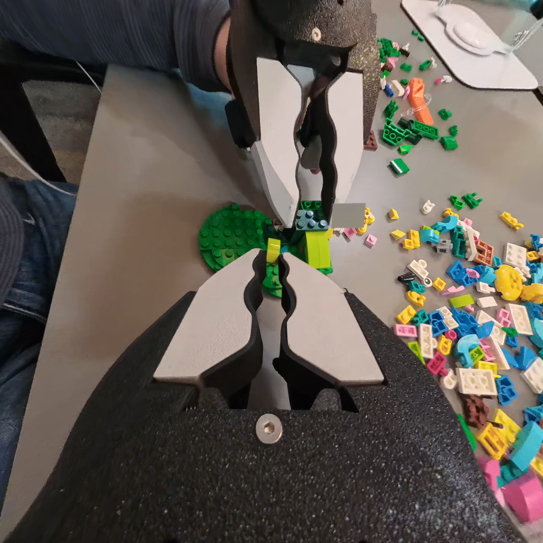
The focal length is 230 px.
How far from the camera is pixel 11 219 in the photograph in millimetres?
216

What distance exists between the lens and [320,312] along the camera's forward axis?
0.278 ft

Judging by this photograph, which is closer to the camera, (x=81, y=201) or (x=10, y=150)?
(x=81, y=201)

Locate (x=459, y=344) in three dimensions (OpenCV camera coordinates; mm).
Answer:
(139, 54, 169)

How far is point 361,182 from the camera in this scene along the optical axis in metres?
0.221

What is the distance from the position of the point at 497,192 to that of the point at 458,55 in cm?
25.8

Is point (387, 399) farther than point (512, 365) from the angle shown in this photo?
No

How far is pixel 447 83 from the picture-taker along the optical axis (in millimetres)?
318

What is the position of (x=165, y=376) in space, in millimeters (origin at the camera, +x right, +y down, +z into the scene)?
(-29, 29, 63)

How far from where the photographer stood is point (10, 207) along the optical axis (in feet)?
0.735

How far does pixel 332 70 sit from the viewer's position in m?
0.140

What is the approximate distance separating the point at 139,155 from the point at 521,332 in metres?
0.343

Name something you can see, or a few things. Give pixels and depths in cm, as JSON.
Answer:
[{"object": "baseplate", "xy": [229, 232], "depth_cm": 16.8}, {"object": "build", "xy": [311, 223], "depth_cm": 15.6}, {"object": "white mat", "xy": [470, 44], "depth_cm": 35.4}]

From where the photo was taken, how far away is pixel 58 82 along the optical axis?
1113mm

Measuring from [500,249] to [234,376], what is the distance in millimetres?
284

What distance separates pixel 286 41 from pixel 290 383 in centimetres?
16.9

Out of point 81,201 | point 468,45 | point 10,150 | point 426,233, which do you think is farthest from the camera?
point 468,45

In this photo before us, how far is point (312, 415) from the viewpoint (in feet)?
0.169
